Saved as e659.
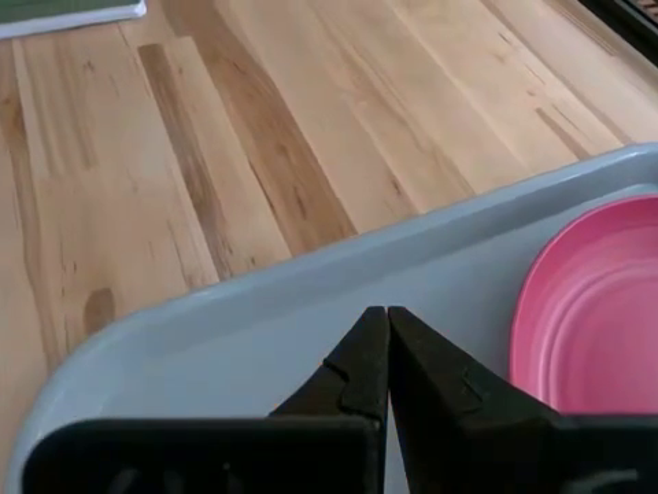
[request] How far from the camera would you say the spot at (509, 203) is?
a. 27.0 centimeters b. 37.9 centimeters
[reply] a. 27.0 centimeters
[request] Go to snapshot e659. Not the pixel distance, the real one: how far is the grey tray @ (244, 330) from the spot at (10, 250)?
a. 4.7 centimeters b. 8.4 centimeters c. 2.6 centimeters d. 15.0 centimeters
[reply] d. 15.0 centimeters
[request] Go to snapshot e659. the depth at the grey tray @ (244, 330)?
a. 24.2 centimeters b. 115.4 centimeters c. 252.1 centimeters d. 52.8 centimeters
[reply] a. 24.2 centimeters
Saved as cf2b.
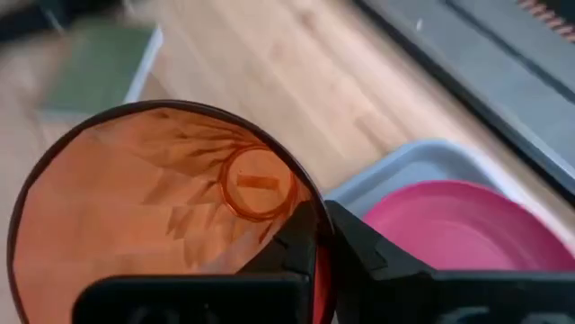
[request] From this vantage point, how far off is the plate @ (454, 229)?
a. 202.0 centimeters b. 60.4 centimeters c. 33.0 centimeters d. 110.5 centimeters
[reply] c. 33.0 centimeters
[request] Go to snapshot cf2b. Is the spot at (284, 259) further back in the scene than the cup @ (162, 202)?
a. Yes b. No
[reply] b. No
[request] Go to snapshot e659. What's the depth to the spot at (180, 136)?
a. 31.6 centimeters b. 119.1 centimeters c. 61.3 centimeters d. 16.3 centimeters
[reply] a. 31.6 centimeters
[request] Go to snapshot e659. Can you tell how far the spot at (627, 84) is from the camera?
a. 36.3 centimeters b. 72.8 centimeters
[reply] a. 36.3 centimeters
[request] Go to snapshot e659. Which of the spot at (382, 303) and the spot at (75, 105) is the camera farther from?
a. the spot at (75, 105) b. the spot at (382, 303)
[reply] a. the spot at (75, 105)
